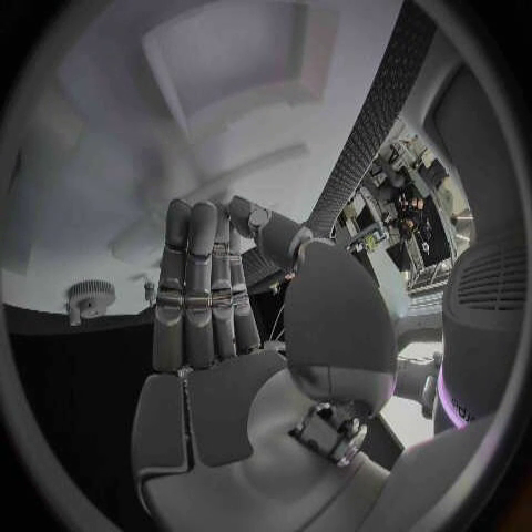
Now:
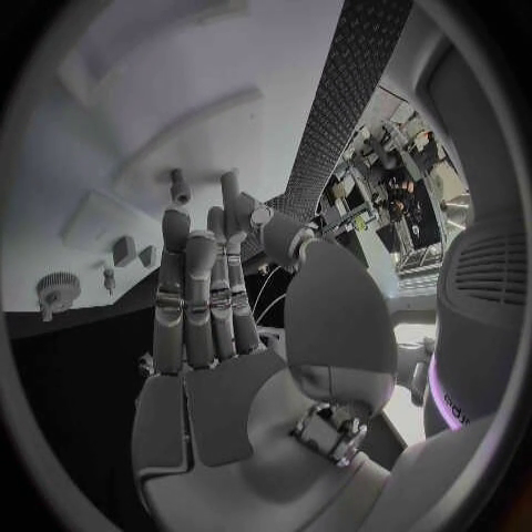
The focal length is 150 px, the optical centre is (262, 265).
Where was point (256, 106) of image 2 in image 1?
[302, 153]
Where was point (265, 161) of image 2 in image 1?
[299, 193]
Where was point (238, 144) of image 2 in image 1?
[283, 181]
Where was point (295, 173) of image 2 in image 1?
[319, 202]
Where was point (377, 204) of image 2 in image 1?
[387, 223]
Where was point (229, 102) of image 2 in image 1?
[285, 149]
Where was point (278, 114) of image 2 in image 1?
[316, 158]
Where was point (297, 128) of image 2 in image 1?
[327, 167]
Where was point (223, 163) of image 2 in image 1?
[269, 195]
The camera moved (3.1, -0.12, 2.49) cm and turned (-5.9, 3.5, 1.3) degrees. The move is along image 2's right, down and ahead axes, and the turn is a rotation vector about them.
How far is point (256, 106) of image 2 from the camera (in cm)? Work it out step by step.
Same point in image 1: (302, 153)
Lens distortion: too large to triangulate
Depth by eye: about 8.5 cm
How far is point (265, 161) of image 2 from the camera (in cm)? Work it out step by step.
Same point in image 1: (299, 193)
Lens distortion: too large to triangulate
Depth by eye: about 14.8 cm
